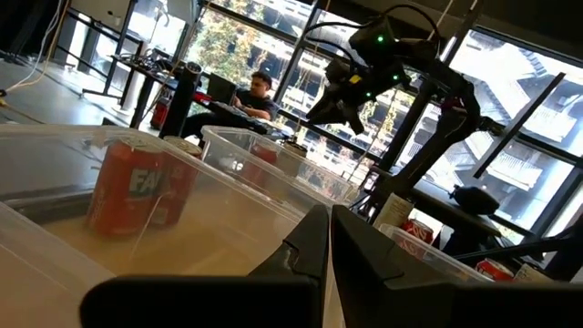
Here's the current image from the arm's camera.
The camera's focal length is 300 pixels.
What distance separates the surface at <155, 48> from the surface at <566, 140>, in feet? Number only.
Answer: 15.9
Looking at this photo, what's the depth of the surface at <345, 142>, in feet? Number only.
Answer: 11.6
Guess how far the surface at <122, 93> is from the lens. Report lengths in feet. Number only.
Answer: 11.7
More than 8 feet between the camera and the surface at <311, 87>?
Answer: yes
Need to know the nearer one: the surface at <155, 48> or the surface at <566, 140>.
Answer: surface at <566, 140>
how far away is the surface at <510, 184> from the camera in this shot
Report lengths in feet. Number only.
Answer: 10.9
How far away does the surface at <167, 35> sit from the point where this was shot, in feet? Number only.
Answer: 12.4
